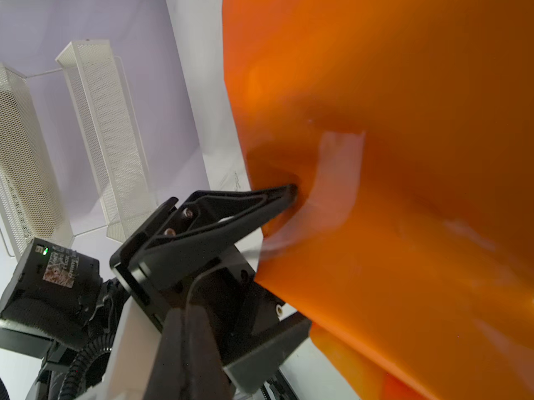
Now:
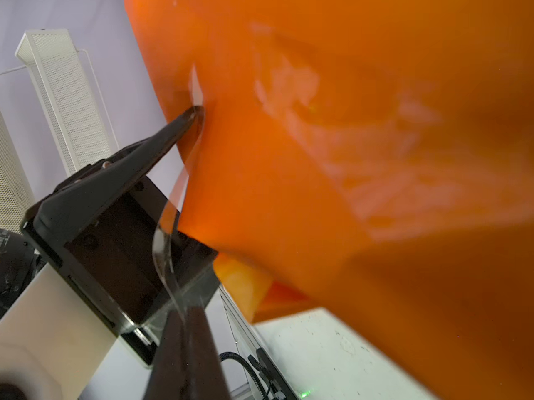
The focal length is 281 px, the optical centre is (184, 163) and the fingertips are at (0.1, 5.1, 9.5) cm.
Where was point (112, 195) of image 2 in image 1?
[209, 255]
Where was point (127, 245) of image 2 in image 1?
[206, 290]
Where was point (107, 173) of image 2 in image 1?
[207, 237]
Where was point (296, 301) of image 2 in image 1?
[416, 398]
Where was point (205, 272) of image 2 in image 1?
[291, 331]
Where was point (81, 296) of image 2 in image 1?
[160, 330]
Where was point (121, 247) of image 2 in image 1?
[201, 292]
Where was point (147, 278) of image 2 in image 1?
[219, 319]
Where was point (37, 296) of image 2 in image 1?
[132, 334]
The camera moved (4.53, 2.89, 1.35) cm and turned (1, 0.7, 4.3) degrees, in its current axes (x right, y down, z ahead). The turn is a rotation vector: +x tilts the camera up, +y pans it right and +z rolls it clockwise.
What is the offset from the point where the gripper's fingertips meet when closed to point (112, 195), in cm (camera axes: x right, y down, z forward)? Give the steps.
In image 1: (209, 255)
Lens distortion: small
With the camera's turn undone = (209, 255) rotated by (-1, -0.7, -4.3) degrees = (213, 258)
Shift in x = 213 - 112 = 101 px
Pixels from centre = 213 - 184 = 29 px
Depth = (focal length · move right - pixels from centre · move ahead) / shift = (281 · 4.53 - 29 · 1.35) / 101 = (1272.93 - 39.15) / 101 = 1233.78 / 101 = 12.2 cm
Right of the camera = (x - centre x) · depth / focal length = (112 - 184) · 12.2 / 281 = -3.1 cm
Down from the camera = (y - centre y) · depth / focal length = (195 - 163) · 12.2 / 281 = 1.4 cm
From the fingertips = (right, down, depth) - fingertips = (-3.1, 1.4, 12.2) - (0.1, 5.1, 9.5) = (-3.2, -3.7, 2.7) cm
Would the fingertips close on that exact spot? no
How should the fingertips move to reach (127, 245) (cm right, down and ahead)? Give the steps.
In image 1: (206, 290)
Lens distortion: small
With the camera's turn undone = (206, 290) rotated by (-1, -0.7, -4.3) degrees = (212, 294)
Shift in x = 212 - 127 = 85 px
Pixels from centre = 212 - 184 = 28 px
Depth = (focal length · move right - pixels from centre · move ahead) / shift = (281 · 4.53 - 28 · 1.35) / 85 = (1272.93 - 37.8) / 85 = 1235.13 / 85 = 14.5 cm
Right of the camera ≈ -2.9 cm
Down from the camera ≈ 3.9 cm
From the fingertips = (right, down, depth) - fingertips = (-2.9, 3.9, 14.5) - (0.1, 5.1, 9.5) = (-3.0, -1.2, 5.0) cm
Would the fingertips close on that exact spot? no
